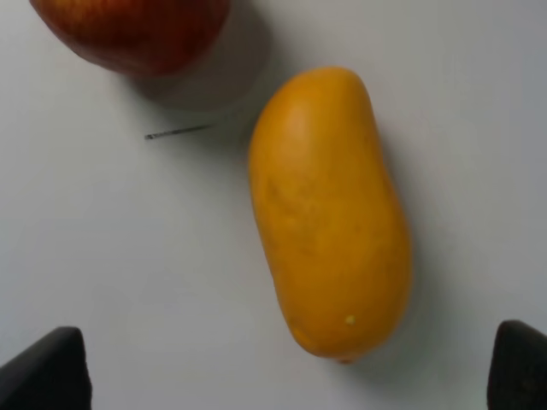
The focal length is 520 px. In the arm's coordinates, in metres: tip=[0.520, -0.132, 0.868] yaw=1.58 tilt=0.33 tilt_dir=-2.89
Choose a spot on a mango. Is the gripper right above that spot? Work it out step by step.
Mango: pixel (329, 214)
Going straight down, the gripper lands at: (292, 263)
Offset right in the image: about 0.015 m
Offset up in the image: about 0.020 m
Image right, in the arm's axes = (cos(yaw), sin(yaw)) = (cos(1.58), sin(1.58)) = (-0.009, 1.000)
Image up, in the arm's axes = (-sin(yaw), cos(yaw)) = (-1.000, -0.009)
Move = offset right * image right + offset up * image up = 0.015 * (-0.009, 1.000) + 0.020 * (-1.000, -0.009) = (-0.020, 0.015) m
Goal = tip + move = (0.520, -0.132) + (-0.020, 0.015) = (0.500, -0.117) m
Distance to move = sqrt((-0.020)^2 + 0.015^2) = 0.025 m
Lined up (within 0.02 m)? 0.025 >= 0.02, so no
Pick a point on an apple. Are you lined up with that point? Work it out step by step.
Apple: pixel (132, 32)
Going straight down, the gripper lands at: (292, 263)
Offset right in the image: about -0.059 m
Offset up in the image: about 0.088 m
Image right, in the arm's axes = (cos(yaw), sin(yaw)) = (cos(1.58), sin(1.58)) = (-0.009, 1.000)
Image up, in the arm's axes = (-sin(yaw), cos(yaw)) = (-1.000, -0.009)
Move = offset right * image right + offset up * image up = -0.059 * (-0.009, 1.000) + 0.088 * (-1.000, -0.009) = (-0.087, -0.060) m
Goal = tip + move = (0.520, -0.132) + (-0.087, -0.060) = (0.433, -0.192) m
Distance to move = sqrt((-0.087)^2 + (-0.060)^2) = 0.106 m
Lined up (within 0.02 m)? 0.106 >= 0.02, so no
